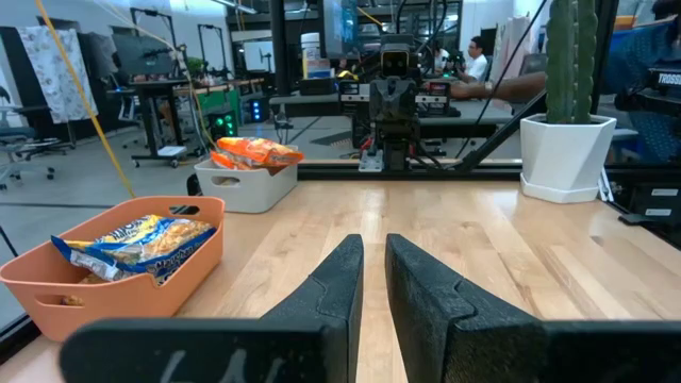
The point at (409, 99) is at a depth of 0.54 m.
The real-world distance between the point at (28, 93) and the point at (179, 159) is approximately 2.81 m.
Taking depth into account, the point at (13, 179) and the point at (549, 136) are 5.13 m apart.
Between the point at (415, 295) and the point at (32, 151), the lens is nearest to the point at (415, 295).
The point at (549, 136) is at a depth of 0.57 m.
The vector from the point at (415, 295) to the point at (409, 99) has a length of 0.50 m.
